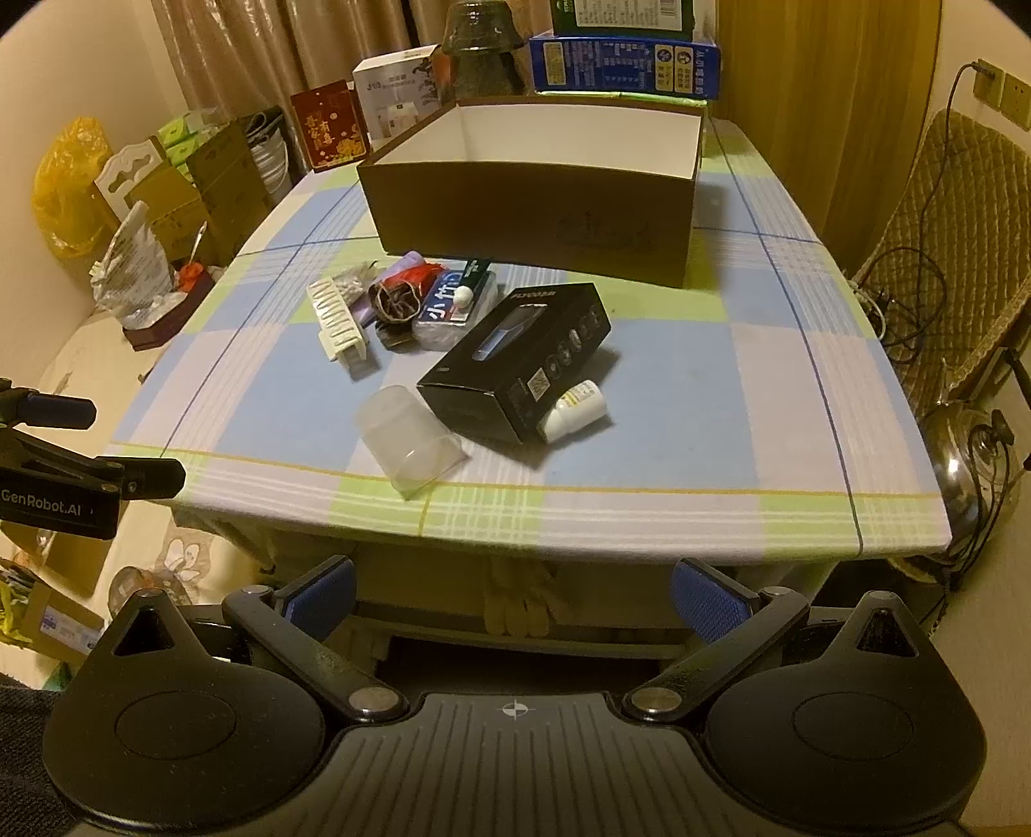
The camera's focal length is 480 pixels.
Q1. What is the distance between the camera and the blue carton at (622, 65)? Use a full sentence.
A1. The distance between the lens and the blue carton at (622, 65) is 20.5in.

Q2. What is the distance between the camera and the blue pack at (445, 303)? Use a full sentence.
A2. The distance between the lens and the blue pack at (445, 303) is 15.6in.

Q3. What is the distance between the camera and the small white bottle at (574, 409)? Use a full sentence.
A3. The distance between the lens and the small white bottle at (574, 409) is 12.6in.

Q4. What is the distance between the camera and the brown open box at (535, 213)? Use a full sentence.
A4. The distance between the lens and the brown open box at (535, 213) is 16.2in.

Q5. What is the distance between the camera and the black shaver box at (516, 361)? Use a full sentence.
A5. The distance between the lens and the black shaver box at (516, 361) is 11.5in.

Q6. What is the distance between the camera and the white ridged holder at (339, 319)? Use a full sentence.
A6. The distance between the lens and the white ridged holder at (339, 319) is 15.2in.

